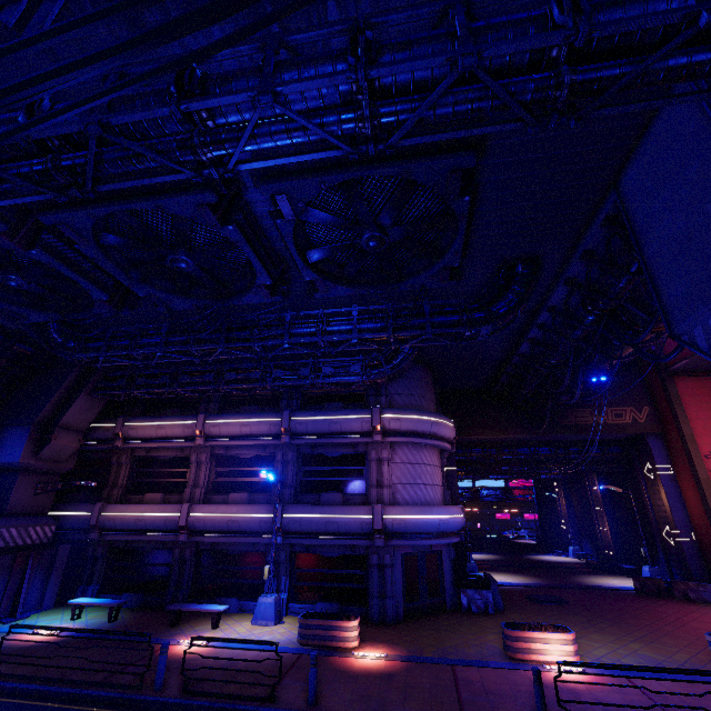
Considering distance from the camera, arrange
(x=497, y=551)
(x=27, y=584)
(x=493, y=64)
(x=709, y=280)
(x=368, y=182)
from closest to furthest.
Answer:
(x=493, y=64) < (x=709, y=280) < (x=368, y=182) < (x=27, y=584) < (x=497, y=551)

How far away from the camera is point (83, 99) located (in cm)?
146

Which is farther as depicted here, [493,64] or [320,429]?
[320,429]

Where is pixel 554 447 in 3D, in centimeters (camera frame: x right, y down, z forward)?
(1577, 725, 2811)

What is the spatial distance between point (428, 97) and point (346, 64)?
119 cm

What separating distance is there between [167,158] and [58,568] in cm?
2176

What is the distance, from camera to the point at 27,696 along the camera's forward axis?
9.73 meters

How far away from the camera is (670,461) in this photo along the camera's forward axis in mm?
23078

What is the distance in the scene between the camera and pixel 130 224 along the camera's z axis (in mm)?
9688

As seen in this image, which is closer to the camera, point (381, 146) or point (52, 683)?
point (381, 146)

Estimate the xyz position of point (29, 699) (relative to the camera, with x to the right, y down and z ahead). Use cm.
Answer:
(-881, 929, 960)

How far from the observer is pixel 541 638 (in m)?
11.7

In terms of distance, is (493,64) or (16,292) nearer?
(493,64)

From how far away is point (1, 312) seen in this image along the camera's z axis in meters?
15.6

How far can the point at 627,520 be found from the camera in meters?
28.2

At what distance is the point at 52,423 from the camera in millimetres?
18016

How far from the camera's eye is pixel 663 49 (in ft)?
13.3

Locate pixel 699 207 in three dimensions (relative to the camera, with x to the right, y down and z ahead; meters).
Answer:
(6.66, -2.87, 6.88)

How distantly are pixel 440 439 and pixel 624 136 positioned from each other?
48.6 feet

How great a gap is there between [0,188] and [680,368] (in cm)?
3084

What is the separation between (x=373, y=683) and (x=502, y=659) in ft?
15.5

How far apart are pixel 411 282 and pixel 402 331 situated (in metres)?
1.65

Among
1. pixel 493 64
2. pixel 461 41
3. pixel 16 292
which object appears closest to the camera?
pixel 461 41
